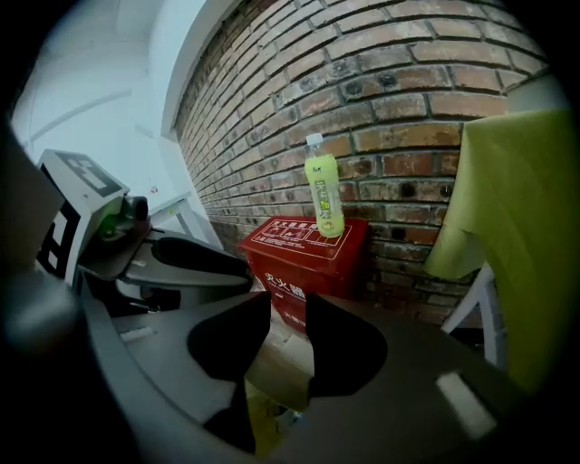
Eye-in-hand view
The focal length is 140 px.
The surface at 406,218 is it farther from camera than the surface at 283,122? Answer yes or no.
no

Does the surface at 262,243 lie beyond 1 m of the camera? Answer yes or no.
no

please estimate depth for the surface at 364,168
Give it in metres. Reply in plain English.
0.285 m, roughly.

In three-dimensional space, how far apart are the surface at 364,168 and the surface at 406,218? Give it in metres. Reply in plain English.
~0.160 m

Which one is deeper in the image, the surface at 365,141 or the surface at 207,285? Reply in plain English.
The farther one is the surface at 365,141.

